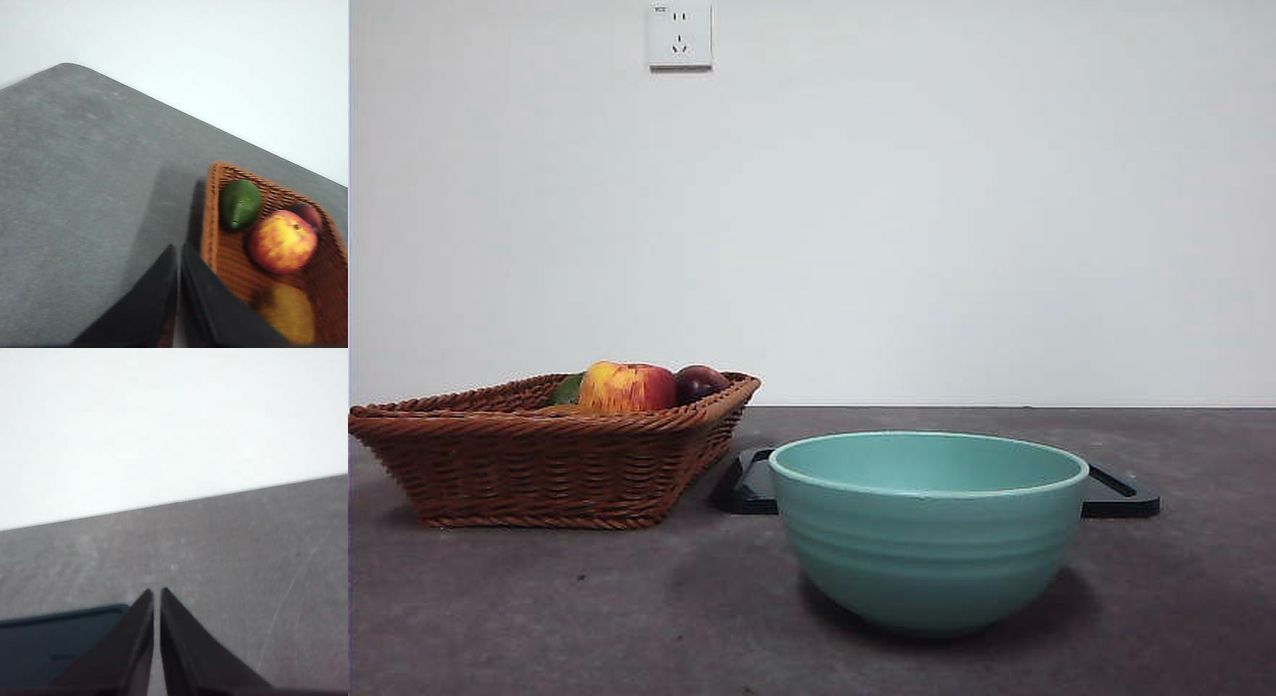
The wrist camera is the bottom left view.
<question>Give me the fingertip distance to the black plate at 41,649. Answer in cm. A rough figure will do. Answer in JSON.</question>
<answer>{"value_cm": 34}</answer>
